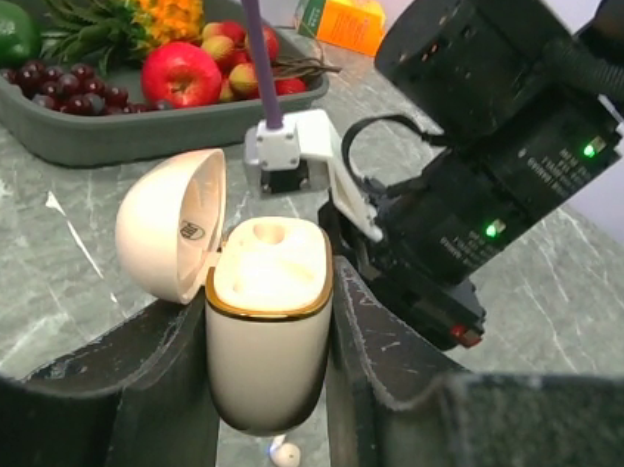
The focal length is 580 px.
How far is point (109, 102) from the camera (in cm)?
50.5
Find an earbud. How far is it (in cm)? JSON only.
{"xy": [283, 454], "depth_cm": 35.1}
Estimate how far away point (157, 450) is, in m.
0.071
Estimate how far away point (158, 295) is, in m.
0.102
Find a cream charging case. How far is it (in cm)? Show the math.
Position in the image: (264, 277)
Edge pixels: (165, 162), (318, 393)
Span in pixels = √((318 − 165)² + (393 − 162)²) = 277 px
Real span ≈ 5.1 cm
Distance from the camera = focal length × real span ÷ span in pixels = 580 × 5.1 ÷ 277 = 10.7 cm
